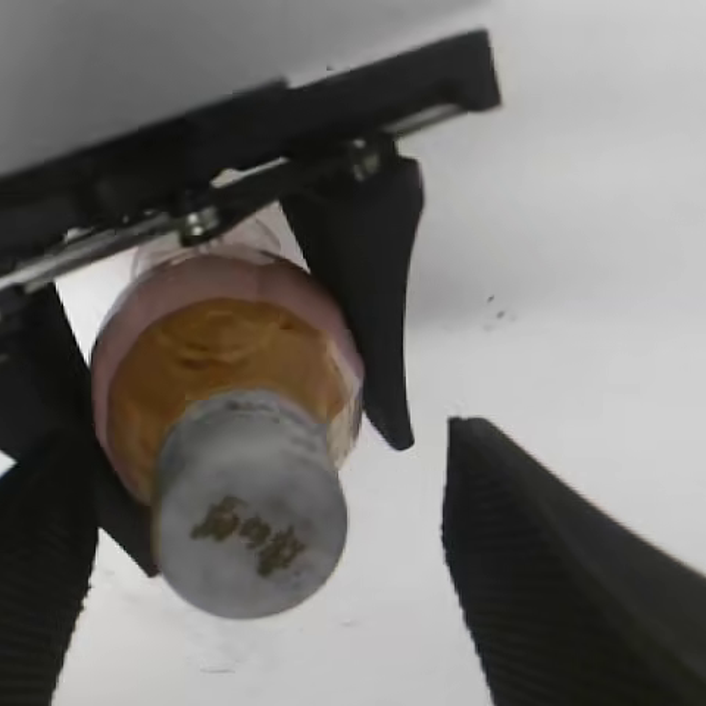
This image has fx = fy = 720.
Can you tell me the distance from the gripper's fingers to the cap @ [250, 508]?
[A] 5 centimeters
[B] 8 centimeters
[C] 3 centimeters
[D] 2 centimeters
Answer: C
